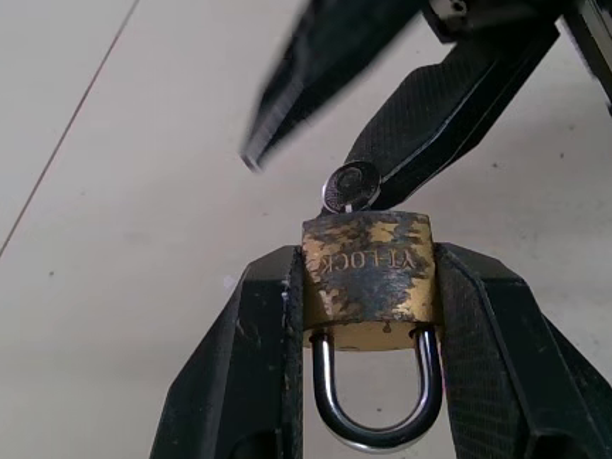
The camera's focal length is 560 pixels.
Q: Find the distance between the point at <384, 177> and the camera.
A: 115 millimetres
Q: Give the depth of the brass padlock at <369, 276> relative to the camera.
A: 90 millimetres
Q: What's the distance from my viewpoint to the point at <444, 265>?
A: 90 millimetres
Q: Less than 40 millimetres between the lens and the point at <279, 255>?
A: no
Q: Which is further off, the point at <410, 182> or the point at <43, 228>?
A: the point at <43, 228>
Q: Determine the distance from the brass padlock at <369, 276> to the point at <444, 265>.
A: 12 millimetres
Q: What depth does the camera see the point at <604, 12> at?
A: 114 millimetres
